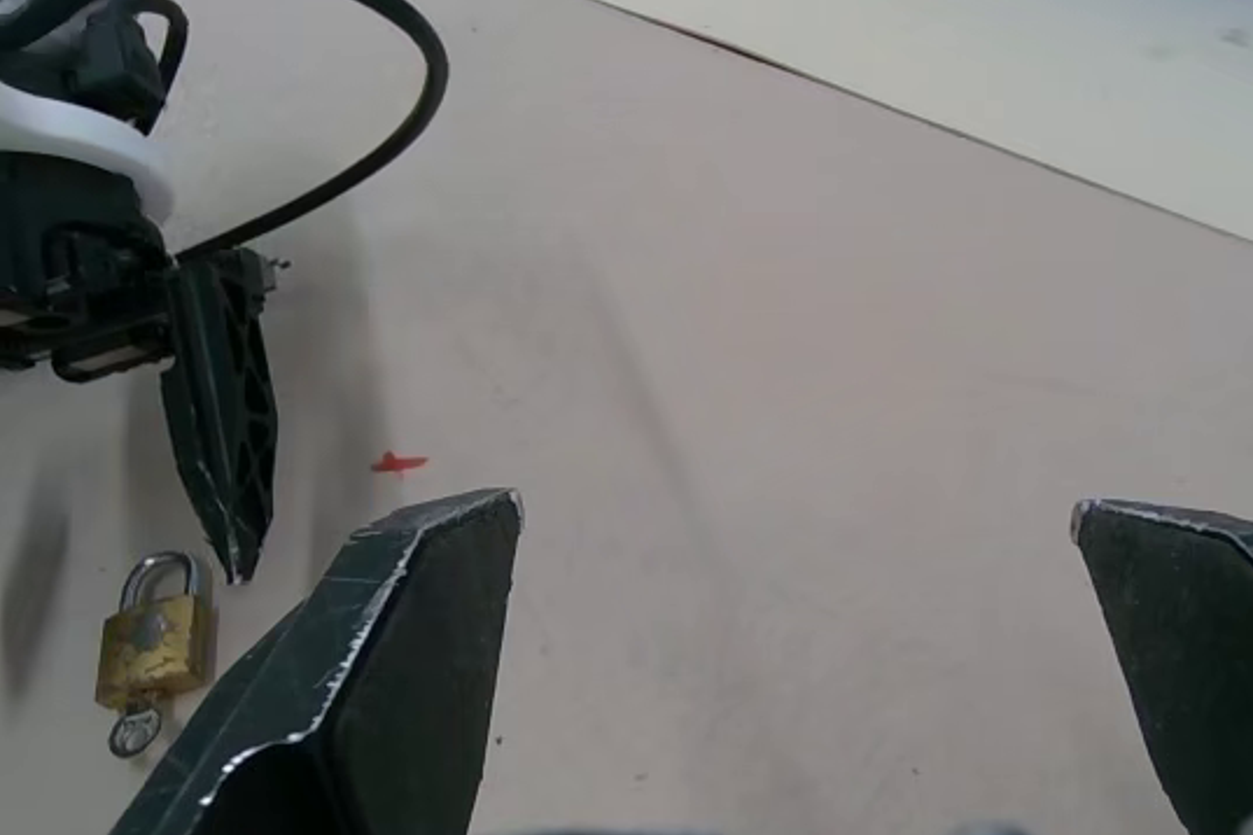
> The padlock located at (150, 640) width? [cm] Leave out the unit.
2.6
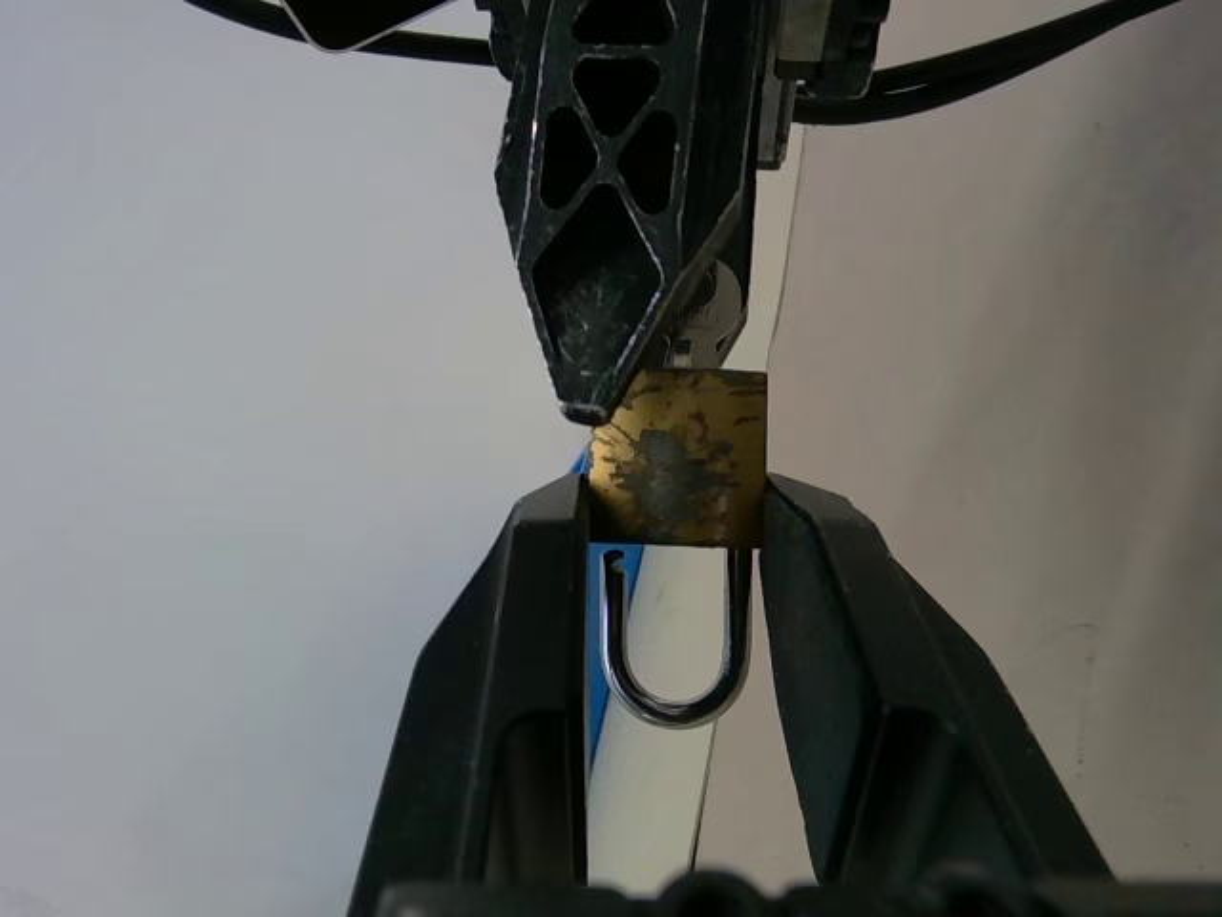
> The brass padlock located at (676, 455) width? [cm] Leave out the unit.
2.4
